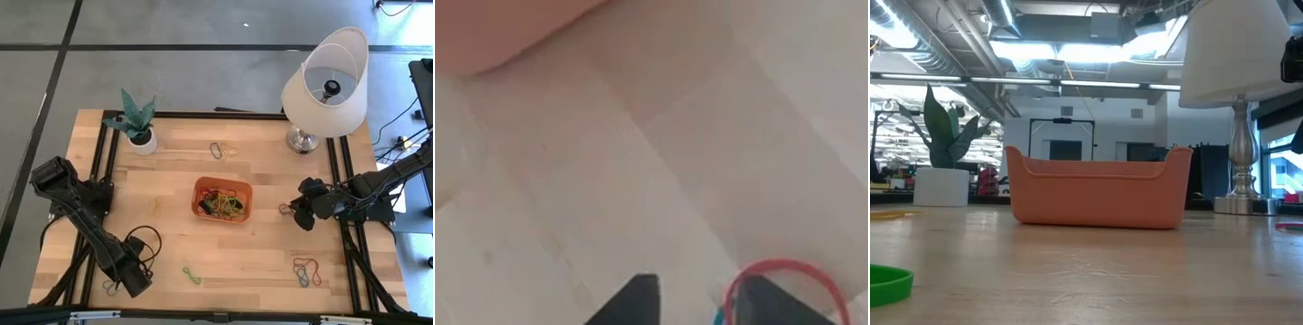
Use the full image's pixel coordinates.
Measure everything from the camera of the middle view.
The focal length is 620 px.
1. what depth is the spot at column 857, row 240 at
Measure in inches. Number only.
7.5
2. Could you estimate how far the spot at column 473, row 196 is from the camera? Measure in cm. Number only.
23.4
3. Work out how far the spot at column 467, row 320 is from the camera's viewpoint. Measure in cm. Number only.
21.7
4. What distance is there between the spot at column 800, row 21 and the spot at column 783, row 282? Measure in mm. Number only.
92
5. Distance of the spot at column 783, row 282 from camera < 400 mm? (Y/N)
Y
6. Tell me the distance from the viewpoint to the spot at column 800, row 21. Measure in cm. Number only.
22.2
